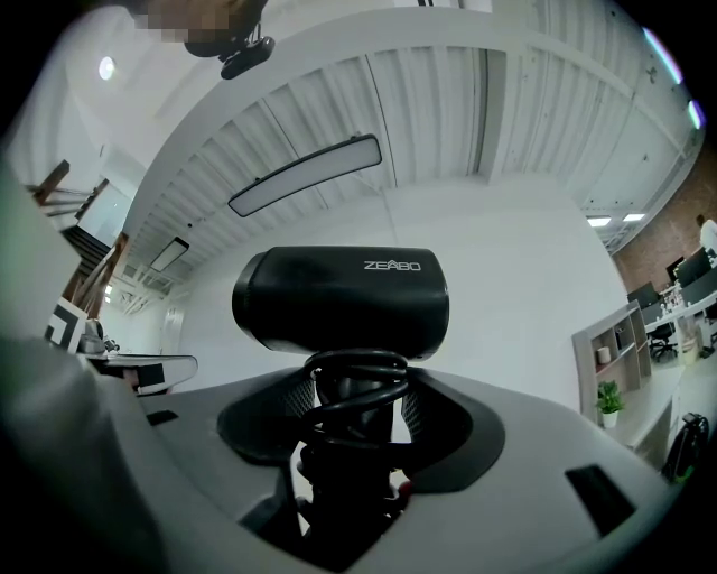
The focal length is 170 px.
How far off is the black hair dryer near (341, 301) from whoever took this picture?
9.3 cm
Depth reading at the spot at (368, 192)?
151.6 cm
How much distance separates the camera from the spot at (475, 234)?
105.9 cm
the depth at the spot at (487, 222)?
106.5 cm
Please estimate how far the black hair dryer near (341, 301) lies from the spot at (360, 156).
112.2 cm
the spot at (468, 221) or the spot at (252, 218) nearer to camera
the spot at (468, 221)
